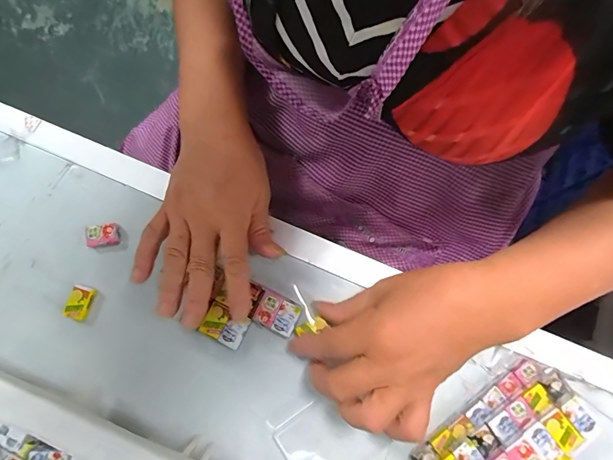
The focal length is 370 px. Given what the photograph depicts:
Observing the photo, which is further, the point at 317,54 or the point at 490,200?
the point at 490,200

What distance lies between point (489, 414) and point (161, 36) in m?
1.263

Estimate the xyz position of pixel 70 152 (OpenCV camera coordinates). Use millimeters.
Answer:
(-212, -69, 332)

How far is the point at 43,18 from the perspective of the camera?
1175mm

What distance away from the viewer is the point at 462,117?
0.205 meters

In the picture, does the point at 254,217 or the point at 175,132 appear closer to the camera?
the point at 254,217

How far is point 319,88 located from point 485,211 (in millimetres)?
178

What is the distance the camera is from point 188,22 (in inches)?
12.27

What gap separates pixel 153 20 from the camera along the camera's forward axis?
116.0 cm

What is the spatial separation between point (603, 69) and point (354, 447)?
279 mm

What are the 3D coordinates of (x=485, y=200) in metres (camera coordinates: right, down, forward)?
(0.151, -0.025, 0.318)

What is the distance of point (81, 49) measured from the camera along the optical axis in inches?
46.27

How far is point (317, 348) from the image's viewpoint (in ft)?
0.852

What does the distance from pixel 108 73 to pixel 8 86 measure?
323 mm

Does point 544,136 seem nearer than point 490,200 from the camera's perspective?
Yes

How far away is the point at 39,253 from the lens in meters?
0.313

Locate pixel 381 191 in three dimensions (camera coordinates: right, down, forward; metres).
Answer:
(0.065, -0.034, 0.327)

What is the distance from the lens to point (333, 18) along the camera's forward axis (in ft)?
0.683

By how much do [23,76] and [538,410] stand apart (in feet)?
4.992

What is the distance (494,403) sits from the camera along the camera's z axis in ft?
0.933

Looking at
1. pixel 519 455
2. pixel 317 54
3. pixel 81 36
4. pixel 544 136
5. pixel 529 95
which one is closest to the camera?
pixel 529 95

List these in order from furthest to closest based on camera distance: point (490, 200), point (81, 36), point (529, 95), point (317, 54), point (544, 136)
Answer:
point (81, 36)
point (490, 200)
point (317, 54)
point (544, 136)
point (529, 95)

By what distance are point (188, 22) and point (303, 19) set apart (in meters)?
0.148
